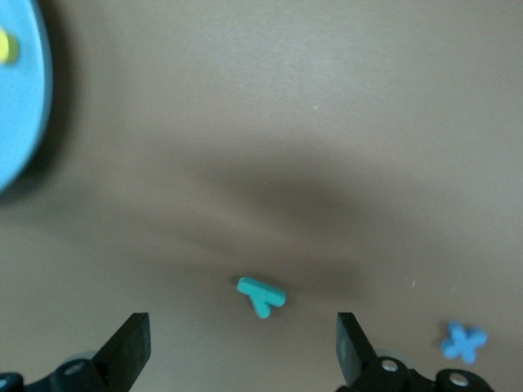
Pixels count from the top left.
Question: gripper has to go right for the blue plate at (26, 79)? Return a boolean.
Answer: False

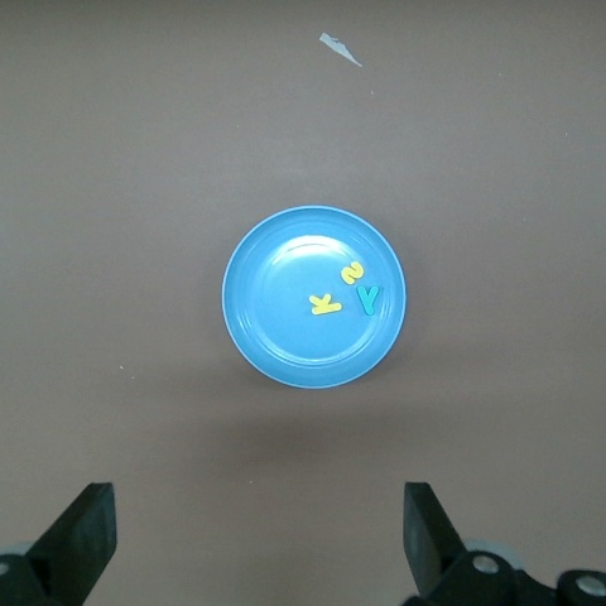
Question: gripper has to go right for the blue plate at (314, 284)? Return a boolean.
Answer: True

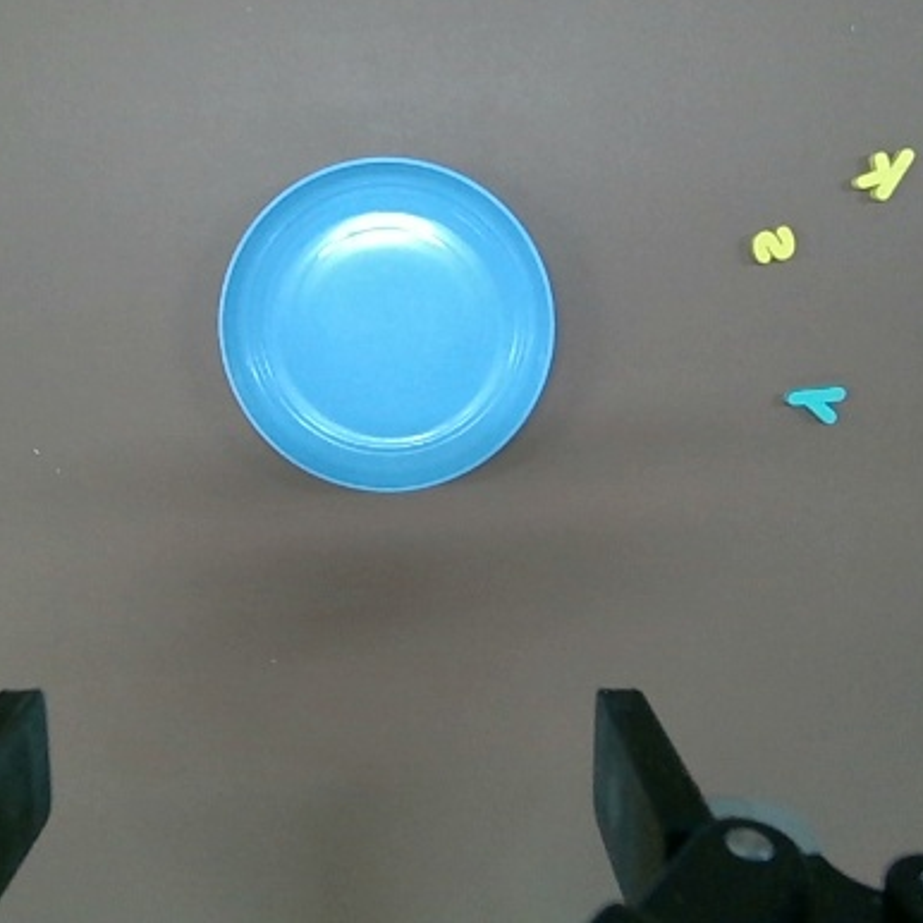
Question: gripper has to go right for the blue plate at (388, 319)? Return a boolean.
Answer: True

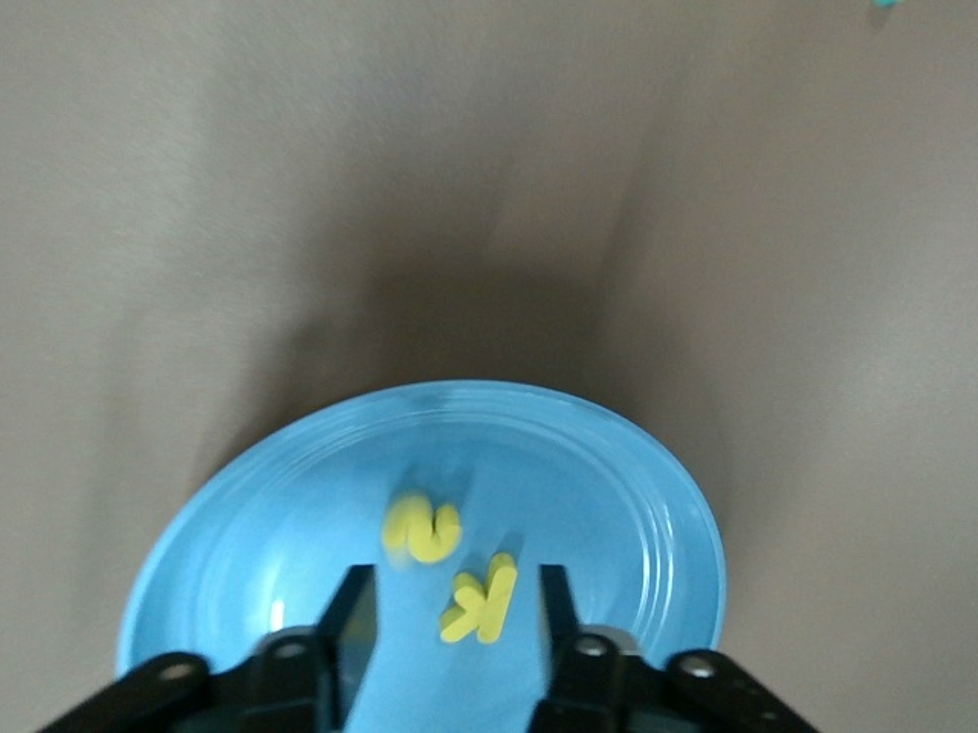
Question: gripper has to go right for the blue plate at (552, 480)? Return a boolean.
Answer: True

